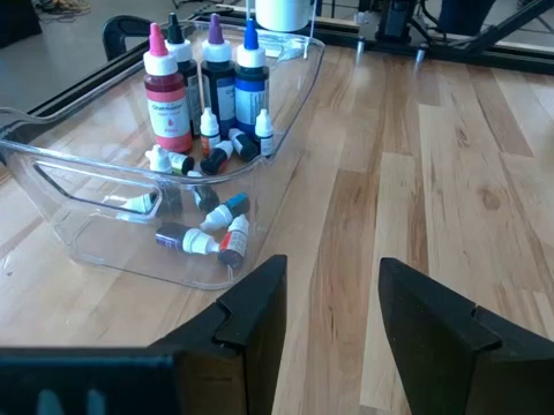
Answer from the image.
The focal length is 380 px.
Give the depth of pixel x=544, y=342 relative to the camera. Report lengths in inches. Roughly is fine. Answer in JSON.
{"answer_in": 2}
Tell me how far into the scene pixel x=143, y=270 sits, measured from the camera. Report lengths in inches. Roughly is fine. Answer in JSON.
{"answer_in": 11}
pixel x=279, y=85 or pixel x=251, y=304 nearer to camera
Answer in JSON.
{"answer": "pixel x=251, y=304"}
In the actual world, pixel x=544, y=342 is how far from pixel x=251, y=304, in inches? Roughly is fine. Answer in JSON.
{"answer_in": 2}
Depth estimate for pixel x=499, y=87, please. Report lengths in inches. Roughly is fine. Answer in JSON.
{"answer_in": 23}
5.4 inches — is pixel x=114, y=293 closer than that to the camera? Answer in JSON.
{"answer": false}
